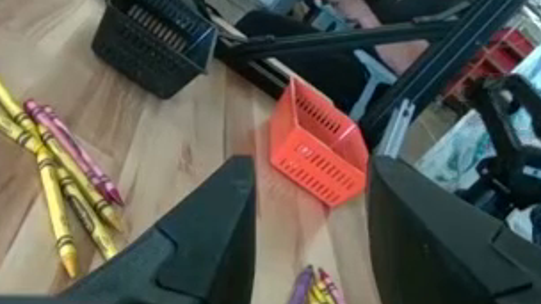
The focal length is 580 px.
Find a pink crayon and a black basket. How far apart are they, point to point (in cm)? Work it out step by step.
Pink crayon: at (326, 281), depth ≈ 48.4 cm
Black basket: at (137, 50), depth ≈ 53.2 cm
Offset across the image ≈ 26.0 cm
Depth offset = 53.2 − 48.4 = 4.8 cm
Straight-line distance = √(offset across the image² + depth offset²) = √(26.0² + 4.8²) = 26.4 cm
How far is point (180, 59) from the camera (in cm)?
53.1
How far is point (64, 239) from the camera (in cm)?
32.7
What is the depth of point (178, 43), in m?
0.67
